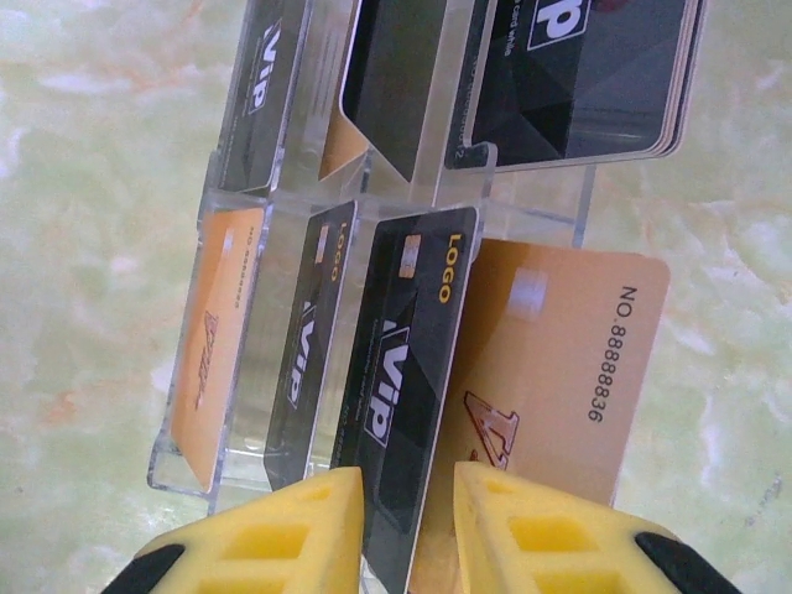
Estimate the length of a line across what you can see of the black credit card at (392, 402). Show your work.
Physical size ≈ 8.6 cm
Opposite edges: (363, 553), (429, 213)
Size in pixels = √((429 − 363)² + (553 − 213)²) = 346 px
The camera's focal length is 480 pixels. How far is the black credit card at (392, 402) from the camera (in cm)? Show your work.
Distance = focal length × physical size ÷ size in pixels = 480 × 8.6 ÷ 346 = 11.9 cm
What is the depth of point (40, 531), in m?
0.180
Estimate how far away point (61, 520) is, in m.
0.181
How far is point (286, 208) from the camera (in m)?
0.164
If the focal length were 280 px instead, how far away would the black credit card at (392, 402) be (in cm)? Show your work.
Distance = focal length × physical size ÷ size in pixels = 280 × 8.6 ÷ 346 = 7.0 cm
